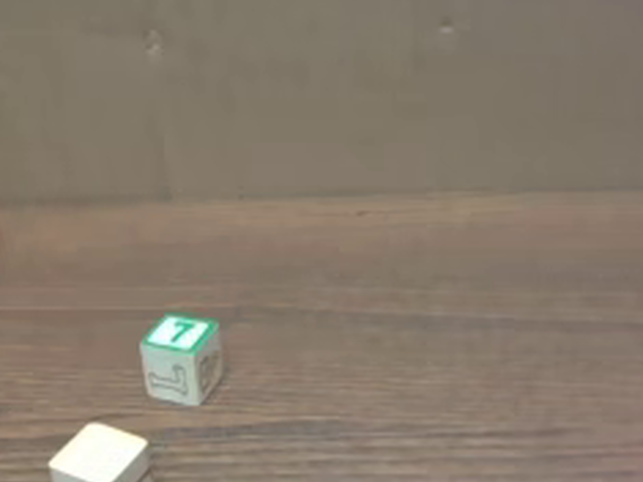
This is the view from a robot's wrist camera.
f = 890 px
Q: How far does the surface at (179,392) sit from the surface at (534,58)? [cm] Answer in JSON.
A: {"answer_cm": 31.8}
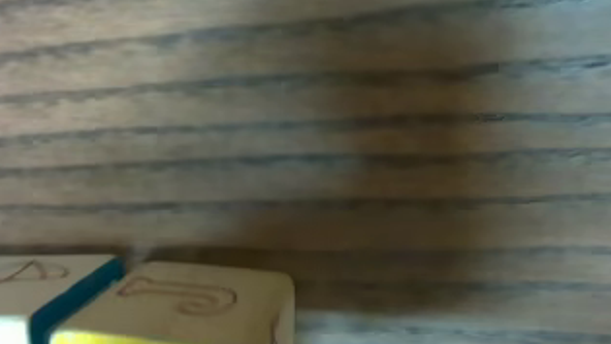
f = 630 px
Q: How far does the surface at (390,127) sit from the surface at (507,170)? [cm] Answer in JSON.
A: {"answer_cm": 2.1}
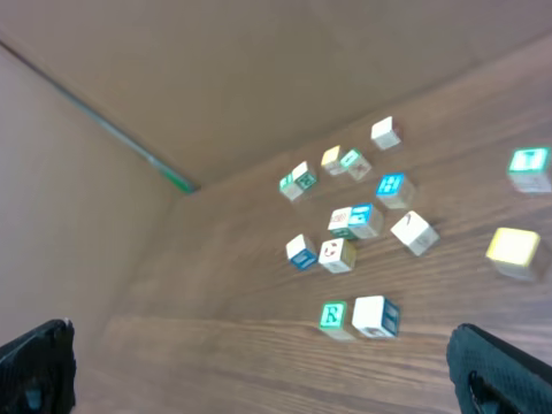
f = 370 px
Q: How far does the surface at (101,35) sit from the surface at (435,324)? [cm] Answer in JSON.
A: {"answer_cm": 76.6}
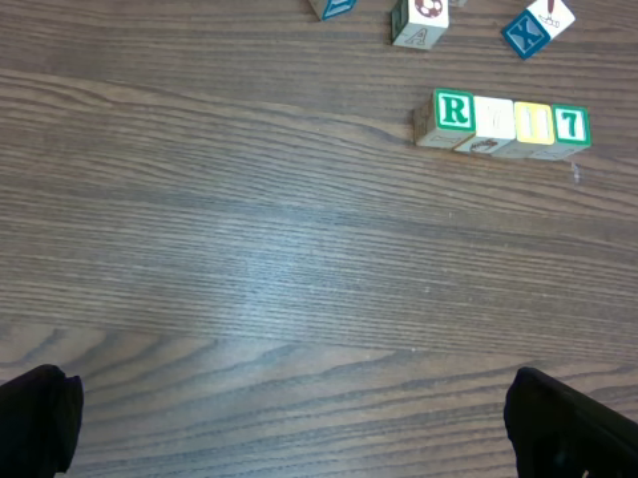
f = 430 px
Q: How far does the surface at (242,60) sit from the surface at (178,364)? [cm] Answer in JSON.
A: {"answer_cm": 21.1}
